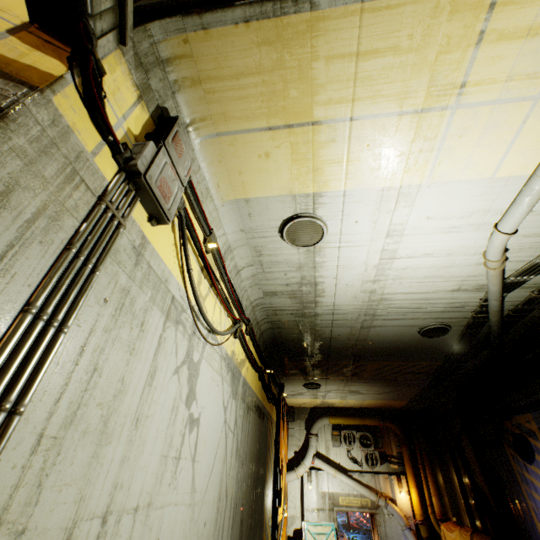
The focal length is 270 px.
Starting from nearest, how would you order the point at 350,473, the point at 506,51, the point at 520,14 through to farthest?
1. the point at 520,14
2. the point at 506,51
3. the point at 350,473

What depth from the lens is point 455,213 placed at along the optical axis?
14.5 feet

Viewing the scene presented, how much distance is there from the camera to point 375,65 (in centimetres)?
291

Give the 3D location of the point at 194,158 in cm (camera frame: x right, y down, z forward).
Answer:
(-103, -152, 368)

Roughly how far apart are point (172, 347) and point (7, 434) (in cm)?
171

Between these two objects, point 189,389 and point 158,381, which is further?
point 189,389

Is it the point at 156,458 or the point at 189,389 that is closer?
the point at 156,458

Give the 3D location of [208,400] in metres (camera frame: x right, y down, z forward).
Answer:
(-0.91, 1.94, 4.01)

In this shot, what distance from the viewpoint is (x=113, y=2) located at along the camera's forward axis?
207cm

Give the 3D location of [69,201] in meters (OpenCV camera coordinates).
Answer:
(-1.33, -0.45, 1.79)

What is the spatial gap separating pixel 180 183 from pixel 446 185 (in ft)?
12.4

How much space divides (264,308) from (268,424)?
4.65 meters

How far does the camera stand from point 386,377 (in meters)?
11.3

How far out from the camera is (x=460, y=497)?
12672 millimetres

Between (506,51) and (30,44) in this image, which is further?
(506,51)

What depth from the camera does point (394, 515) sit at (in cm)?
1270

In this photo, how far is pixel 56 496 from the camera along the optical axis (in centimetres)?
161

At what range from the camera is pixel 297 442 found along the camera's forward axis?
1555cm

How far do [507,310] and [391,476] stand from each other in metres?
11.9

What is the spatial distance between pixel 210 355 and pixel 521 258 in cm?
602

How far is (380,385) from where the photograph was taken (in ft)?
39.9

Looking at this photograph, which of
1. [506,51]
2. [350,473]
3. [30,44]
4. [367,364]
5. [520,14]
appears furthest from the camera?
[350,473]

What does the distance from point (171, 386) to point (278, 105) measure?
3.51 m
